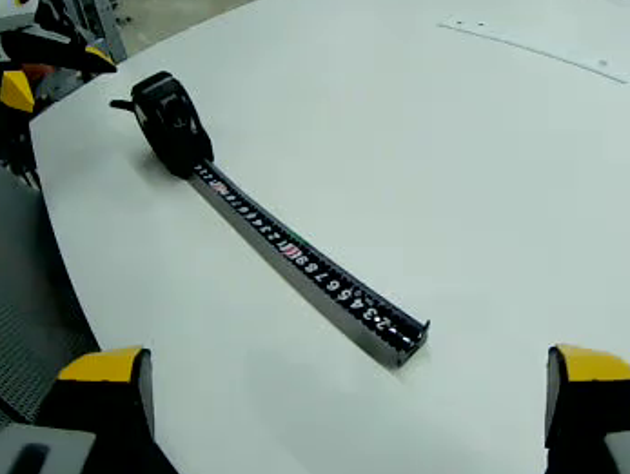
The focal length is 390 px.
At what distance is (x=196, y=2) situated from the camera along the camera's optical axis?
3450 mm

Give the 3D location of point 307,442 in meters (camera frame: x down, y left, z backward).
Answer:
(0.110, 0.006, -0.185)

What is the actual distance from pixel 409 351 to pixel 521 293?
0.277ft

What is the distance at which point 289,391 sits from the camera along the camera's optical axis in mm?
205

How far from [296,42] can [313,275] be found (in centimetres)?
40.7

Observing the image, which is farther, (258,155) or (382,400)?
(258,155)

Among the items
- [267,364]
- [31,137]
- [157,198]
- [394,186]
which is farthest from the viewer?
[31,137]

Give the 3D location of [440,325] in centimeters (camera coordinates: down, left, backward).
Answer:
(5.5, -7.2, -21.5)

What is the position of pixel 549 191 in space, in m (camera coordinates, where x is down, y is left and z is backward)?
(-0.030, -0.184, -0.261)

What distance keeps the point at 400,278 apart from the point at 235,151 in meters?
0.202

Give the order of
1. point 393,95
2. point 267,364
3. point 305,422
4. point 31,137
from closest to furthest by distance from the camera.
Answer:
point 305,422
point 267,364
point 393,95
point 31,137

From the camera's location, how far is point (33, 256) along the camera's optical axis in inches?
11.21

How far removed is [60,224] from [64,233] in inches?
0.65

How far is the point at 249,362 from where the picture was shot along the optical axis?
219 mm

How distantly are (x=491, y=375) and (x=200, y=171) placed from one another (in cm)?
27.4

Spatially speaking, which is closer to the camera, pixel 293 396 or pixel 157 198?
pixel 293 396

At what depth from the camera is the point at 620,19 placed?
0.485 metres

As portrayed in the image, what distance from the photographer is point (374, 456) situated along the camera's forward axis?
17.4 cm

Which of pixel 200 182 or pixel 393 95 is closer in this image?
pixel 200 182

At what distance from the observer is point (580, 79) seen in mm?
358

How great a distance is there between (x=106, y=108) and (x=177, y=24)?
3.280 meters

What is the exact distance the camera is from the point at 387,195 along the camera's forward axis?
0.288m

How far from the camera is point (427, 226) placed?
0.262m
